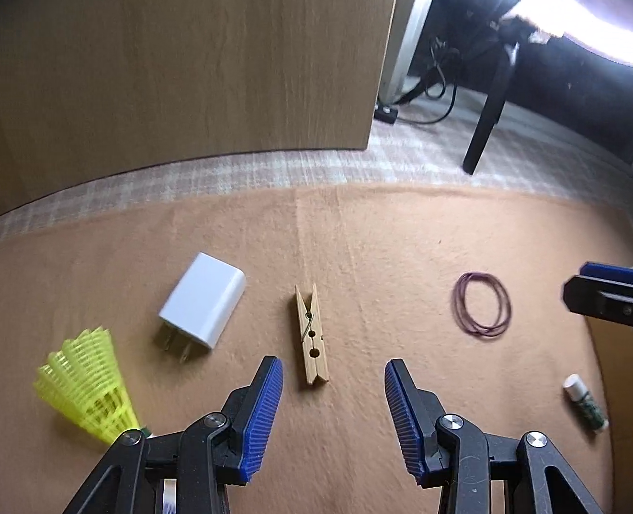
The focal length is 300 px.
depth of the spot at (170, 216)
A. 4.1 inches
B. 8.3 inches
B. 8.3 inches
Please report the distance between the lens and the spot at (223, 269).
A. 3.6 inches
B. 6.5 inches
C. 12.1 inches
B. 6.5 inches
Estimate depth: the spot at (366, 285).
A. 17.0 inches
B. 11.4 inches
C. 7.6 inches
C. 7.6 inches
Now find how far the spot at (170, 216) is from the spot at (223, 269).
A. 4.7 inches
B. 9.4 inches
C. 6.7 inches
D. 3.3 inches
D. 3.3 inches
Estimate the camera's range to the spot at (192, 249).
A. 7.8 inches
B. 5.3 inches
C. 16.6 inches
D. 11.3 inches
A. 7.8 inches
